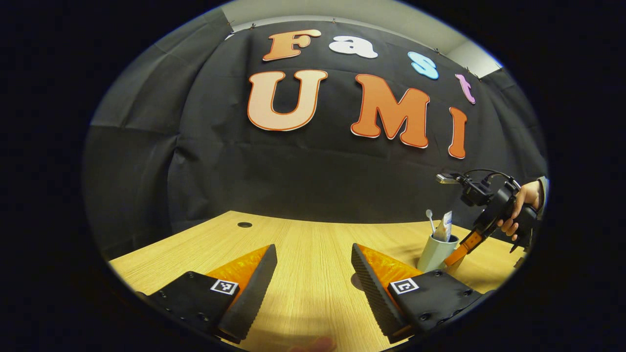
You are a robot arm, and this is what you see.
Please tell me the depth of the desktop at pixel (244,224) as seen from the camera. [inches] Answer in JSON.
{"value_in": 20.6}
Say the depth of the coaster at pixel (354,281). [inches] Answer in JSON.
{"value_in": 10.2}
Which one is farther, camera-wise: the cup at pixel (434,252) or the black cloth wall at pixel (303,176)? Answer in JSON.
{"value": "black cloth wall"}
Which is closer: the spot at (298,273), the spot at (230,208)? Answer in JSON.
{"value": "spot at (298,273)"}
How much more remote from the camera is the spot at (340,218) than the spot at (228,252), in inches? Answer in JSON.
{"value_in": 12.1}
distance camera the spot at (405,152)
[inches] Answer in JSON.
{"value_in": 22.5}
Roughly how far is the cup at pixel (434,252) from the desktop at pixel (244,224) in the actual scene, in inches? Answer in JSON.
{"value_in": 23.6}
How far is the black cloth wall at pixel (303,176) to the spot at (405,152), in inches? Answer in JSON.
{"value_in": 17.5}
